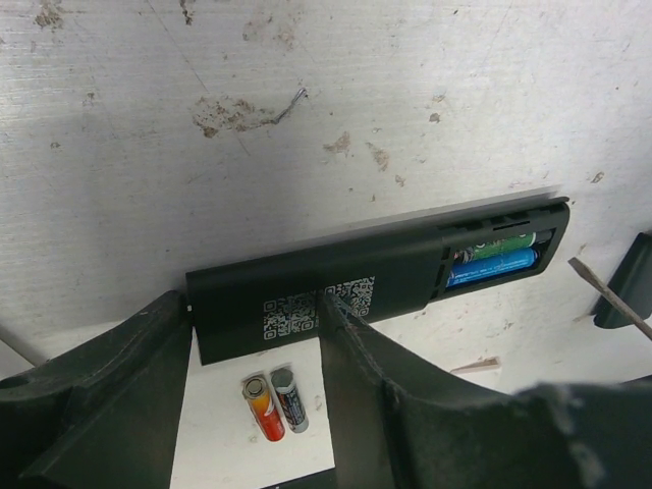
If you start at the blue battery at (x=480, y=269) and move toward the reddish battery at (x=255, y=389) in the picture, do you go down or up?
Down
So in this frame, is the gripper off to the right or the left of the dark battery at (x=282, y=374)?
Left
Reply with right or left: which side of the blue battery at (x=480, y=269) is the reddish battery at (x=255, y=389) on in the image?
Left
